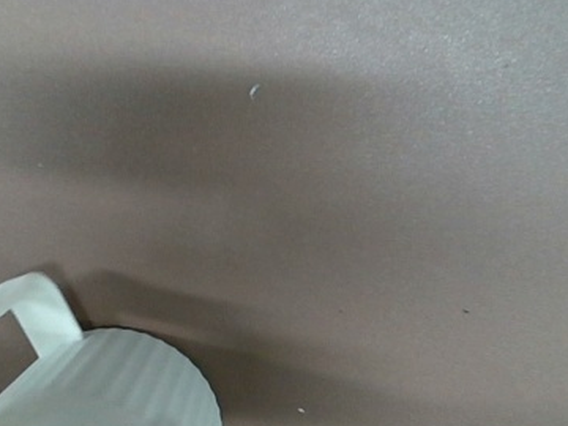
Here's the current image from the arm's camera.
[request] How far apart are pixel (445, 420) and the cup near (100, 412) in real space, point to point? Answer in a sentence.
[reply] The distance separating pixel (445, 420) and the cup near (100, 412) is roughly 12.1 centimetres.
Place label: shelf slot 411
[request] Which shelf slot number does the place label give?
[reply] The label gives shelf slot 411.
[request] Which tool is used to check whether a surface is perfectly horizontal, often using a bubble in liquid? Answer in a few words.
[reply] A spirit level
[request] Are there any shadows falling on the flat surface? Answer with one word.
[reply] Yes
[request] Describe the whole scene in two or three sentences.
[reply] A plain brownish-grey surface fills most of the view, with soft dark shadows across it and a few tiny specks. In the bottom-left corner, a white ribbed object with a handle, which looks like a cup, is partly cut off by the edge of the photo.
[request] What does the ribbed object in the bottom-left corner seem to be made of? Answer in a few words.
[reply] White plastic
